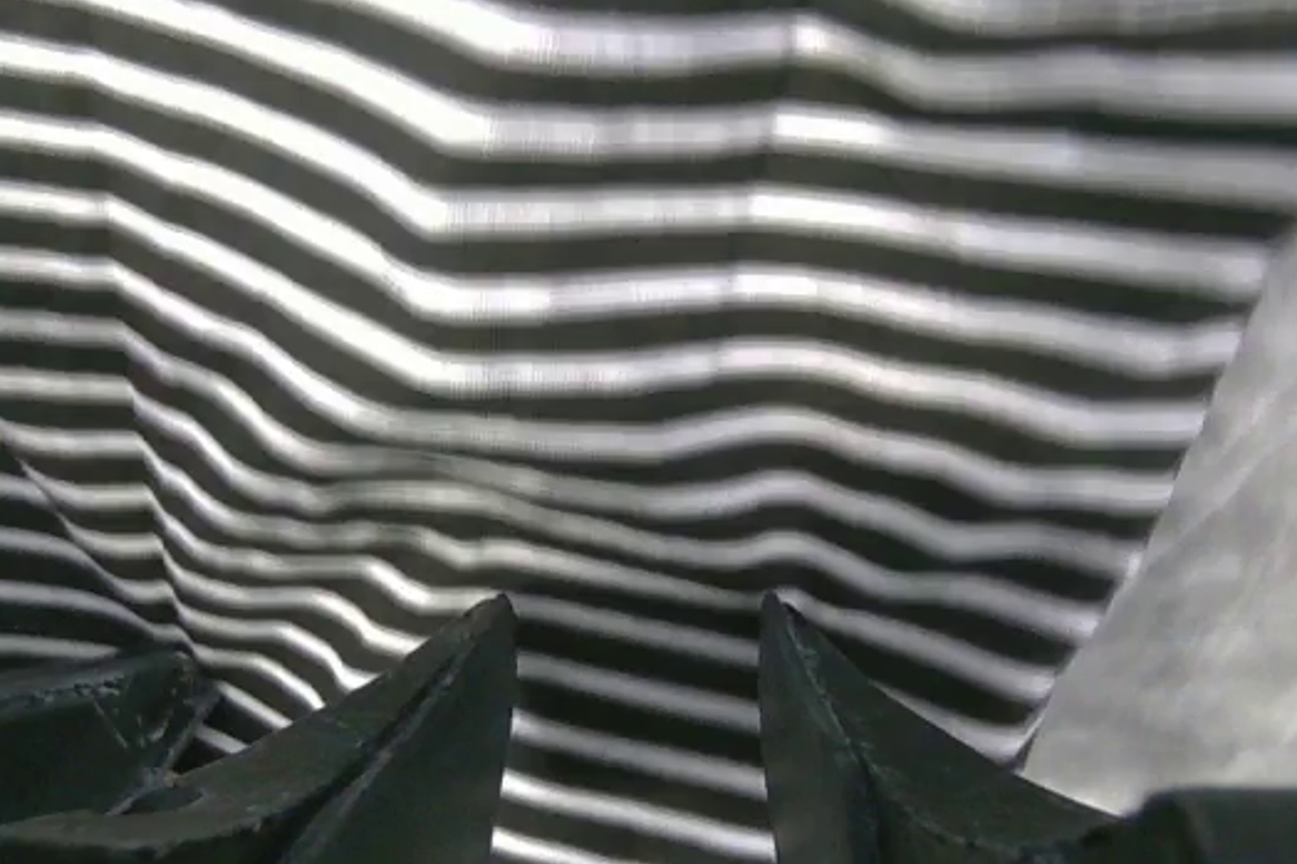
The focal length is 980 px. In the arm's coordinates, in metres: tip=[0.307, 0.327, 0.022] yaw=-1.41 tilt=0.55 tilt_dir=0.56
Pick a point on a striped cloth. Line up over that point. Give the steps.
Striped cloth: pixel (347, 276)
Spot straight below the gripper: (633, 625)
Gap right in the picture ≈ -0.037 m
Gap up in the picture ≈ 0.054 m
Picture right, in the arm's axes = (cos(yaw), sin(yaw)) = (cos(-1.41), sin(-1.41)) = (0.160, -0.987)
Picture up, in the arm's axes = (-sin(yaw), cos(yaw)) = (0.987, 0.160)
Move = gap right · picture right + gap up · picture up = -0.037 · (0.160, -0.987) + 0.054 · (0.987, 0.160) = (0.047, 0.045) m
Target = tip + move = (0.307, 0.327) + (0.047, 0.045) = (0.354, 0.372) m
Length of the move = √(0.047² + 0.045²) = 0.065 m
Already lined up (within 0.02 m)? 0.065 ≥ 0.02, so no
